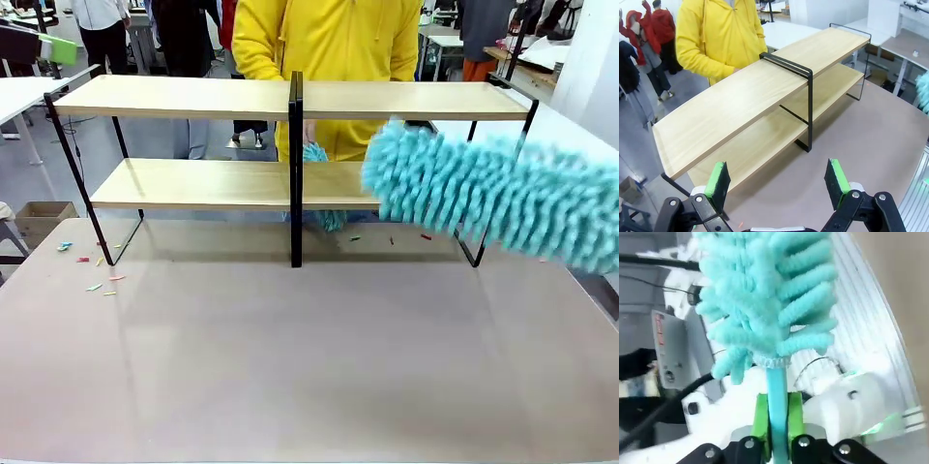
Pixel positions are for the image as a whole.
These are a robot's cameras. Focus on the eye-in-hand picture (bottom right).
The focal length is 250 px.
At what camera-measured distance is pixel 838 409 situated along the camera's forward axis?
0.441 meters

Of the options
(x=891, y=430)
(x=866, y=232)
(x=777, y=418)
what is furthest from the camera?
(x=891, y=430)

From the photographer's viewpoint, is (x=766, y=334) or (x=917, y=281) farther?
(x=917, y=281)

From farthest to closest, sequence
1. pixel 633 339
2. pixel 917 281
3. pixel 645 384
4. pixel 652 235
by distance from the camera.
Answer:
1. pixel 652 235
2. pixel 633 339
3. pixel 645 384
4. pixel 917 281

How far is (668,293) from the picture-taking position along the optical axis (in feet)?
4.175

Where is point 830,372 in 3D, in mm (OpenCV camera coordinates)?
(160, 70, 687)

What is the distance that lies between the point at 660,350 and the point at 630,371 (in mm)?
714

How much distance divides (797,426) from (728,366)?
44mm

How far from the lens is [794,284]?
0.101 meters

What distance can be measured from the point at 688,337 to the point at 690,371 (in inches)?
6.28

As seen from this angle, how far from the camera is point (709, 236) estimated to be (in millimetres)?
105

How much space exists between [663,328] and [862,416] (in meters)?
0.842

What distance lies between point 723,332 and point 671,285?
129.8 cm

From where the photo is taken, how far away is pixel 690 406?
1112mm

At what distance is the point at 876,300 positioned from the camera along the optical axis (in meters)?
0.576

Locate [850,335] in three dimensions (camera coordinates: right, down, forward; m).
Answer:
(0.209, -0.033, 0.649)

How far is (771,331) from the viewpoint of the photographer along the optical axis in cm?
10.6

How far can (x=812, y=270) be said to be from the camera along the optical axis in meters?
0.101

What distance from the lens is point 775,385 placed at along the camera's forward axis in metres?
0.117

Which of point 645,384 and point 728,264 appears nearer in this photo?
point 728,264

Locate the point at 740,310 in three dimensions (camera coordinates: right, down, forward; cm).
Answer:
(-1.4, -1.6, 10.4)

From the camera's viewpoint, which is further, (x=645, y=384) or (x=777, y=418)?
(x=645, y=384)
